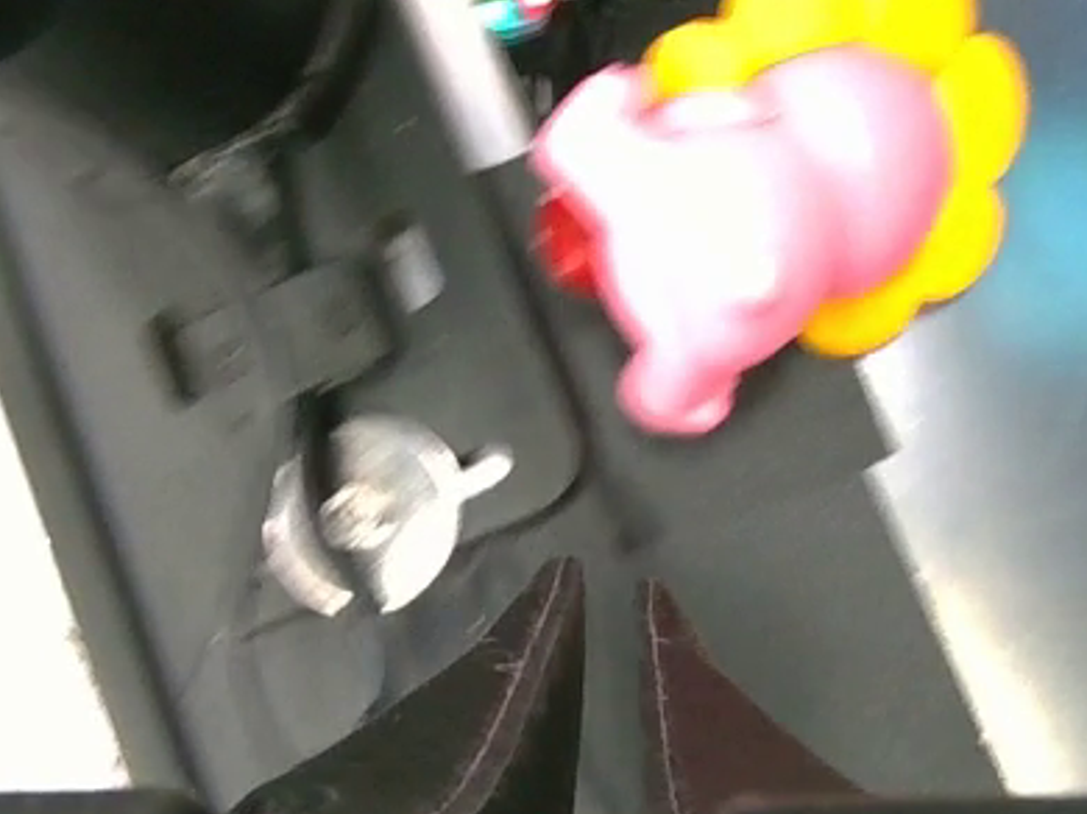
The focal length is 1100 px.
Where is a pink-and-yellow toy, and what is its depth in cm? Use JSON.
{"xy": [781, 182], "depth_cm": 13.4}
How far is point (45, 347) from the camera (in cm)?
18.2
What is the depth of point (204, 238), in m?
0.174
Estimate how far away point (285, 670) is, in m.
0.175
